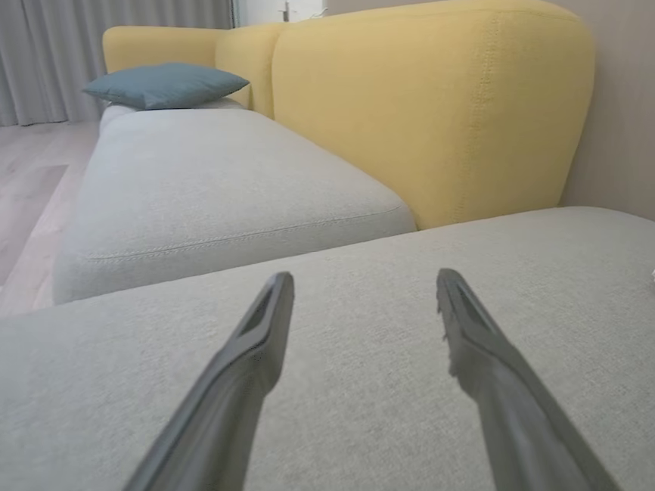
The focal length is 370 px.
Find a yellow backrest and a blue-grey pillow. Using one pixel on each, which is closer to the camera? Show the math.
Yellow backrest: at (439, 88), depth ≈ 62.5 cm
Blue-grey pillow: at (169, 85), depth ≈ 138.3 cm
Comparison: 62.5 < 138.3
Closer to the camera: yellow backrest
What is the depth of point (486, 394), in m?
0.074
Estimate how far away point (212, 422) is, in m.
0.061
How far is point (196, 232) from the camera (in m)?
0.511
